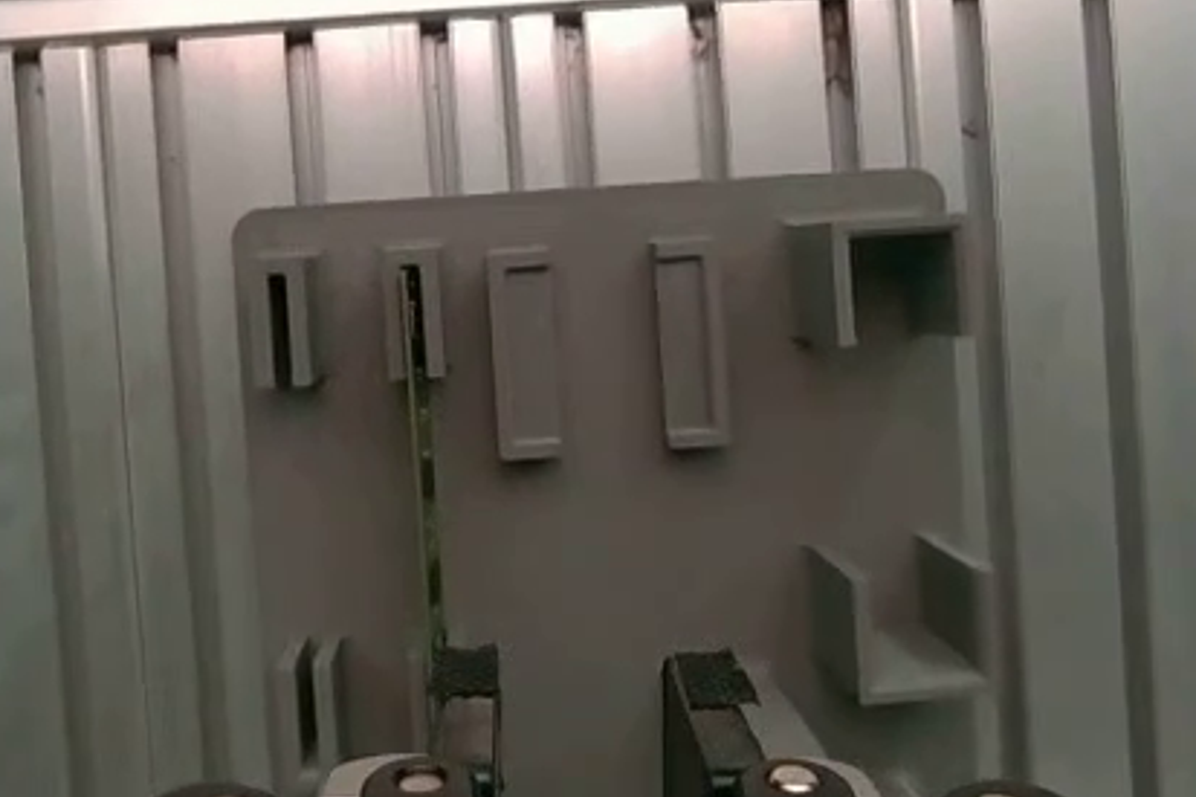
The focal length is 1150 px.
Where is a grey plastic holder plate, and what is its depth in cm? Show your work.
Location: (699, 430)
Edges: (263, 582), (959, 535)
Size in pixels = sqrt((959 - 263)**2 + (582 - 535)**2) = 698 px
Physical size ~ 20.3 cm
Depth = focal length * physical size / size in pixels = 1150 * 20.3 / 698 = 33.4 cm
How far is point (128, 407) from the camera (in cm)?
33.6
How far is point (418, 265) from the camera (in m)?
0.310
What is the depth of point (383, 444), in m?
0.330
